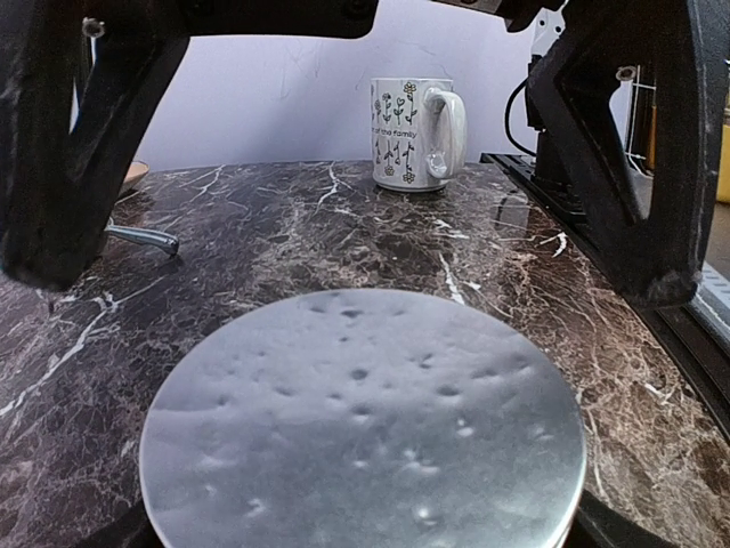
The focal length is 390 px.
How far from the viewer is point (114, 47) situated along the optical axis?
67mm

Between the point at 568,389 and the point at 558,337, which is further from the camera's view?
the point at 558,337

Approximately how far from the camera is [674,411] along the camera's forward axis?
0.424 feet

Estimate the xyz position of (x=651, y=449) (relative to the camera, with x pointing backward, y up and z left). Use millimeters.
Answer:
(-116, -70, -119)

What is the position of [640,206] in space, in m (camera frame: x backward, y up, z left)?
(-0.063, 0.014, -0.057)

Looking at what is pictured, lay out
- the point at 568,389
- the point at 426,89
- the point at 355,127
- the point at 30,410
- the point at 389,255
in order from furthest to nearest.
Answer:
1. the point at 355,127
2. the point at 426,89
3. the point at 389,255
4. the point at 30,410
5. the point at 568,389

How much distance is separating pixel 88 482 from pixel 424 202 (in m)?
0.35

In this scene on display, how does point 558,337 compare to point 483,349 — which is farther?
point 558,337

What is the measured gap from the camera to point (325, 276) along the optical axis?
0.814ft

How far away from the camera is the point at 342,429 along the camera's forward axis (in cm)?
6.1

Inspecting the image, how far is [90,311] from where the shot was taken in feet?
0.71

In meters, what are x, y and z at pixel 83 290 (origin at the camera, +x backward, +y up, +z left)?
(-0.238, -0.011, 0.199)

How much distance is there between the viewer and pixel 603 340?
179mm

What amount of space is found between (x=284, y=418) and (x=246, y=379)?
0.01 m

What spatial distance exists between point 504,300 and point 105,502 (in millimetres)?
220

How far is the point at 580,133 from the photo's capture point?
0.245ft

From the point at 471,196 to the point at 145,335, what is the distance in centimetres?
32.9

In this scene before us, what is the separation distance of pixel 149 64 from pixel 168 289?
19.7cm

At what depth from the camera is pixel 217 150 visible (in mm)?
641

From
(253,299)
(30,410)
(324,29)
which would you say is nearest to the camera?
(324,29)

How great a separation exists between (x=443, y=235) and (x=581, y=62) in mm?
233

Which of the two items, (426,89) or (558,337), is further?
(426,89)

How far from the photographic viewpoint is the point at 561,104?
0.08 metres
